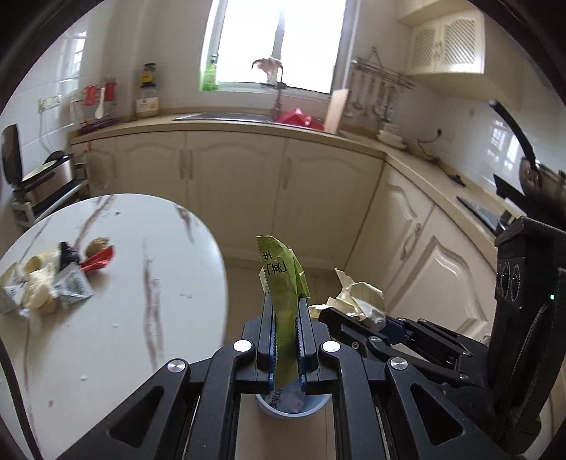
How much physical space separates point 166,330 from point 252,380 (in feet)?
0.630

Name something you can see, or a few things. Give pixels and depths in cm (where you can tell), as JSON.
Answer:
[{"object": "desk", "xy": [117, 318], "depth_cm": 20.5}, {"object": "pale blue round bin", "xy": [294, 407]}, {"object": "grey sachet", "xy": [73, 285]}, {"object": "green snack wrapper", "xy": [283, 283], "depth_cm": 10.7}, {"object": "red wrapper", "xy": [99, 260], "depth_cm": 24.6}]

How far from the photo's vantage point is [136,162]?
82.3cm

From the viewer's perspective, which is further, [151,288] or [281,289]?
[151,288]

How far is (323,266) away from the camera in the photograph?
1.185 metres

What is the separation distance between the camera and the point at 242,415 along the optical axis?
63.5cm

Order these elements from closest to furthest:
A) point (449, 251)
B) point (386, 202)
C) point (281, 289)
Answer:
point (281, 289), point (449, 251), point (386, 202)

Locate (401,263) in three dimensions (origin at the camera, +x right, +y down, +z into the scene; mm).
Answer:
(380, 47, 648)

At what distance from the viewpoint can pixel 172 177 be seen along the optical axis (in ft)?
2.905

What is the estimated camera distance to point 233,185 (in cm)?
91.8

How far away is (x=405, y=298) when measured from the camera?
0.597m

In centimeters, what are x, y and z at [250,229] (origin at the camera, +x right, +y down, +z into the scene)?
(-14.9, -8.8, 105.8)

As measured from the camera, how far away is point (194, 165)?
853mm

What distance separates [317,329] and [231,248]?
108.0 cm

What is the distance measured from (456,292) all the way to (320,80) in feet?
4.367

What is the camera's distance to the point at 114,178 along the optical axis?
33.70 inches

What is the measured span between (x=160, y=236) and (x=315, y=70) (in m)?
1.341

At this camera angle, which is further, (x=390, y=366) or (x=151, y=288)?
(x=151, y=288)
